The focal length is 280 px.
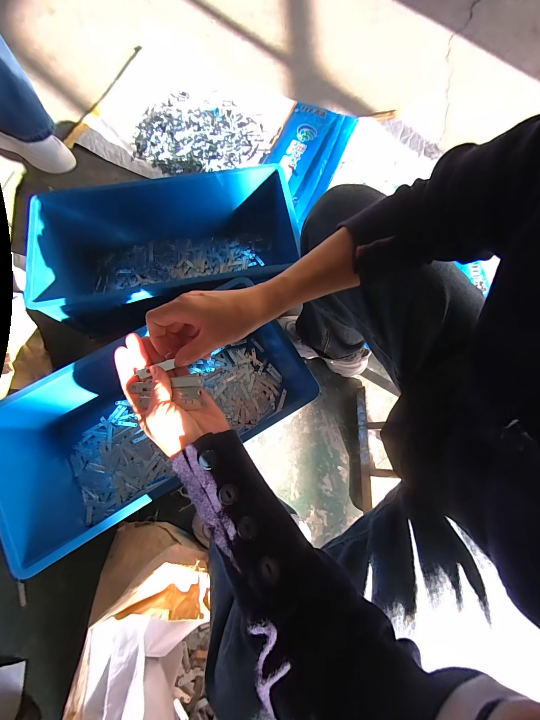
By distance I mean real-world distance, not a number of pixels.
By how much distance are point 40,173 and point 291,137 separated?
813mm

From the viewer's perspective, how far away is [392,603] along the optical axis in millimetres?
253

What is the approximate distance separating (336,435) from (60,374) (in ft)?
2.034

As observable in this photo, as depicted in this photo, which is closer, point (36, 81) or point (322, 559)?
point (322, 559)

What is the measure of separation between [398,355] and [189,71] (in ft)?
4.508

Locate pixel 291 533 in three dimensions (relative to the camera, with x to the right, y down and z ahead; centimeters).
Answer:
(1.8, 14.0, 22.9)

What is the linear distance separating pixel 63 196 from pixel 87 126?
50.8 cm

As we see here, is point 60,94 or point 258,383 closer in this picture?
point 258,383

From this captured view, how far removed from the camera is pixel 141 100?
40.31 inches

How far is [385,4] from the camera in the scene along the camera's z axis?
121.0 centimetres

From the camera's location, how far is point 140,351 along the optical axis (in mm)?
278

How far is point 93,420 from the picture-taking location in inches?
28.80

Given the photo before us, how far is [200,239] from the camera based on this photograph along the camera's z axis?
85.8 cm

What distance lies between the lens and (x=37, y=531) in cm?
53.0

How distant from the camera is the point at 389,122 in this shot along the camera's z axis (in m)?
1.021

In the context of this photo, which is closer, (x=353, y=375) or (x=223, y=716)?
(x=223, y=716)

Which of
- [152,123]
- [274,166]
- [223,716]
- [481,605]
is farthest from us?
[152,123]

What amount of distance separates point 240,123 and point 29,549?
134.2 centimetres

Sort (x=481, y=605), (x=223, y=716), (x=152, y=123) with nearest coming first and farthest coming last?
(x=223, y=716)
(x=481, y=605)
(x=152, y=123)

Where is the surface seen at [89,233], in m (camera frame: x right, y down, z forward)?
(-0.488, -0.340, 0.764)

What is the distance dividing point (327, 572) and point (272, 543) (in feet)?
0.167

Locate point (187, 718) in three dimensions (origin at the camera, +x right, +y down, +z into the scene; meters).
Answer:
(-0.154, 0.667, 0.529)

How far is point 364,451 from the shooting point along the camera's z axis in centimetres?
69.4
